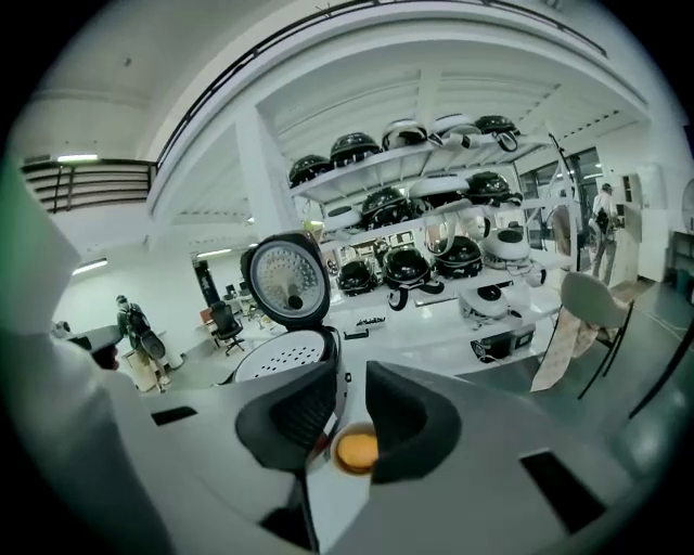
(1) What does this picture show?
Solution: A robot's black gripper fingers sit in front of a round orange item and an appliance with its lid up, with shelves of rounded black and white machines behind and people in the background.
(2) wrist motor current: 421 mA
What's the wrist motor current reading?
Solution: 421 mA
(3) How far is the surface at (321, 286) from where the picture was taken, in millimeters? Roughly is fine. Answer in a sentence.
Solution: From the lens, the surface at (321, 286) is about 440 millimeters away.
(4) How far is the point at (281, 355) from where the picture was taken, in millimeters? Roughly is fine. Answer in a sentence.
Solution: The distance between the camera and the point at (281, 355) comes out to 383 millimeters.
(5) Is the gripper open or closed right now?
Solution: The gripper is open, with a gap between its two black fingers.
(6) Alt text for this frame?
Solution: Fisheye wrist-camera view of a bright white workspace with black and white appliances on shelves.
